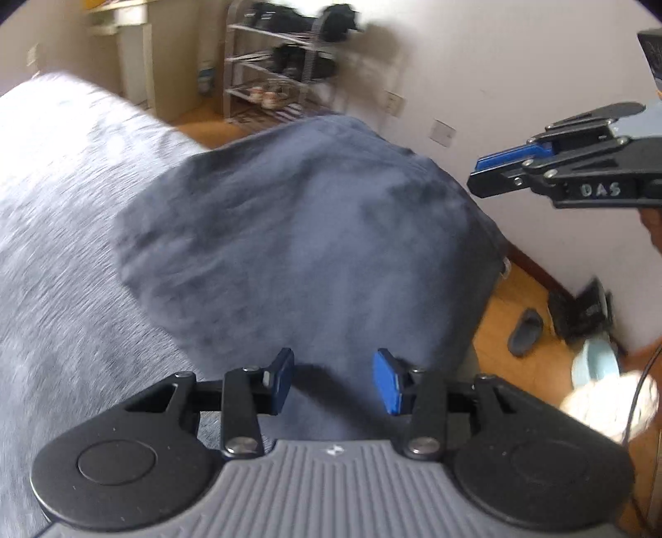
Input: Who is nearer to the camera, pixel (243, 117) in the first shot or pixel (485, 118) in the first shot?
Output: Pixel (485, 118) in the first shot.
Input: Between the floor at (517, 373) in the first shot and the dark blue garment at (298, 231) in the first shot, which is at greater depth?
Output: The floor.
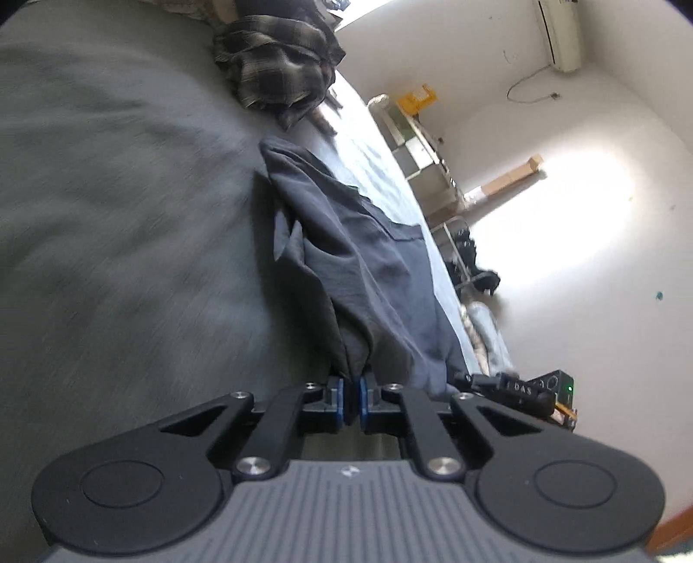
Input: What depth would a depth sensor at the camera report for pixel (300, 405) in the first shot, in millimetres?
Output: ~143 millimetres.
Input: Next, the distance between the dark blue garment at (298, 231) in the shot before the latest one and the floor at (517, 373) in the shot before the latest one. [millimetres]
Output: ~1074 millimetres.
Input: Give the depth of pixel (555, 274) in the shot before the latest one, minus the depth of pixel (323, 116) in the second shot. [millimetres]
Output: 586 millimetres.
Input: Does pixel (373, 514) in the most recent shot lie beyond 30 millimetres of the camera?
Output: Yes.
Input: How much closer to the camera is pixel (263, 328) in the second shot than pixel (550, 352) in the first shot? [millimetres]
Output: 815 millimetres.
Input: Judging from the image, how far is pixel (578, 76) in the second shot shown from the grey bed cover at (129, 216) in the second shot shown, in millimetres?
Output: ~3389 millimetres.
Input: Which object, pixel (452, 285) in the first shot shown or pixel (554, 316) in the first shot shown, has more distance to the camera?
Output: Pixel (554, 316) in the first shot shown.
